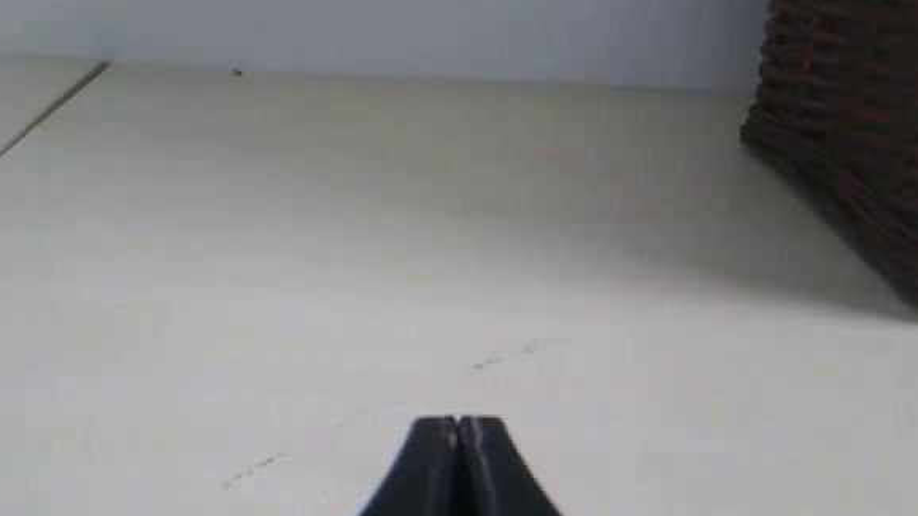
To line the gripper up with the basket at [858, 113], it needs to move 22.8 cm right.
